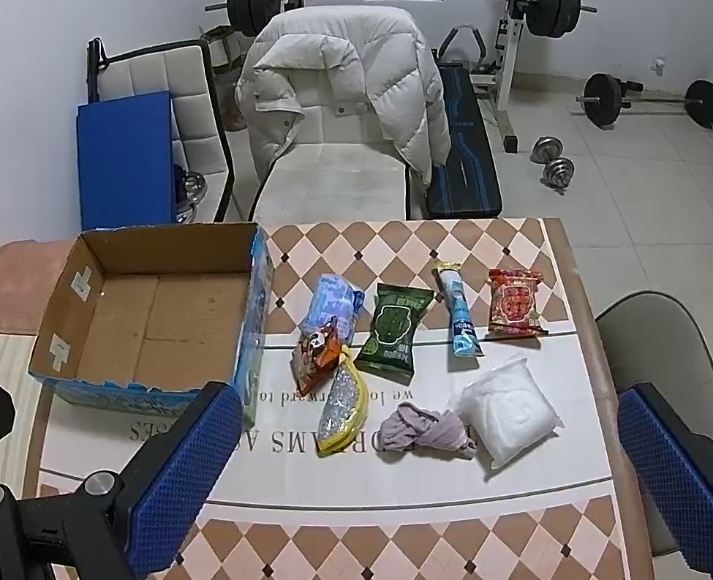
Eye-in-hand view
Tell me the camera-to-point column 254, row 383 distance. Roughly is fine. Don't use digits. Fifty-eight centimetres.
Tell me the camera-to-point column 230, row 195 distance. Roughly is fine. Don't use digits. One hundred thirty-three centimetres.
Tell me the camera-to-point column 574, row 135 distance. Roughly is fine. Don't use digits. Two hundred centimetres.
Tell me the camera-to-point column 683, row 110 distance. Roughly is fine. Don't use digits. Two hundred sixteen centimetres.
